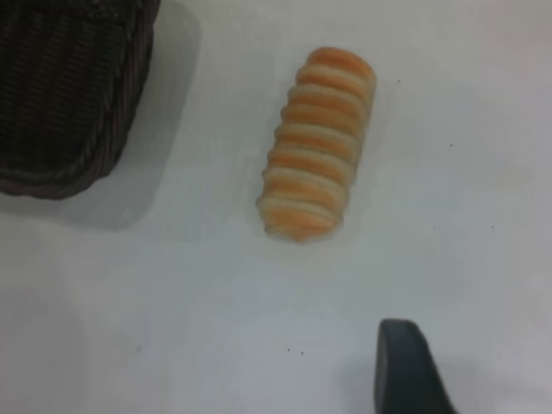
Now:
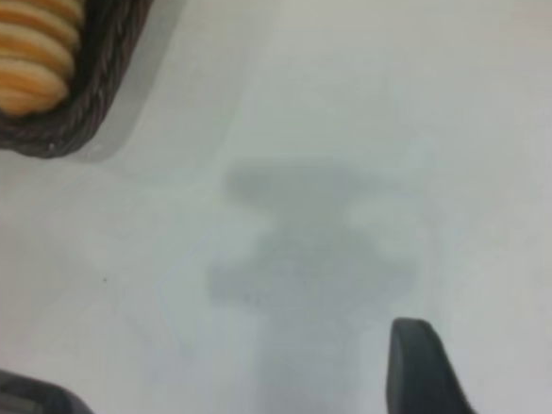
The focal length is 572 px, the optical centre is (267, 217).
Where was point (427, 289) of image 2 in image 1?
[487, 312]
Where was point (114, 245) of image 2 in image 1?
[144, 311]
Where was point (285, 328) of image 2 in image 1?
[333, 378]
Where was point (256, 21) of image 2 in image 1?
[255, 82]
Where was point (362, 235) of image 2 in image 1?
[399, 263]
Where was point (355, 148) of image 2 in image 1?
[372, 177]
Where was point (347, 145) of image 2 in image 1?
[364, 176]
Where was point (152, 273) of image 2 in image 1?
[184, 335]
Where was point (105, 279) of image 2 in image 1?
[137, 347]
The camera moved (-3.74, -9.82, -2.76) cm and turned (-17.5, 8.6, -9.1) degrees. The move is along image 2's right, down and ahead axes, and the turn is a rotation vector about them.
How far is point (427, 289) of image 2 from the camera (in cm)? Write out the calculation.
Match in image 1: (487, 312)
Lens distortion: small
Corrected for the turn = (487, 312) rotated by (17.5, -8.6, 9.1) degrees = (388, 161)
Parallax in y = 161 - 289 = -128 px
Pixels from centre = 161 - 217 = -56 px
Depth = (focal length * move down - pixels from centre * move ahead) / parallax = (572 * (-9.82) - (-56) * (-2.76)) / (-128) = (-5617.04 - 154.56) / (-128) = -5771.6 / (-128) = 45.1 cm
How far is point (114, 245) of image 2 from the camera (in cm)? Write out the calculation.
Match in image 1: (144, 311)
Lens distortion: small
Corrected for the turn = (144, 311) rotated by (17.5, -8.6, 9.1) degrees = (50, 107)
Parallax in y = 107 - 245 = -138 px
Pixels from centre = 107 - 217 = -110 px
Depth = (focal length * move down - pixels from centre * move ahead) / parallax = (572 * (-9.82) - (-110) * (-2.76)) / (-138) = (-5617.04 - 303.6) / (-138) = -5920.64 / (-138) = 42.9 cm
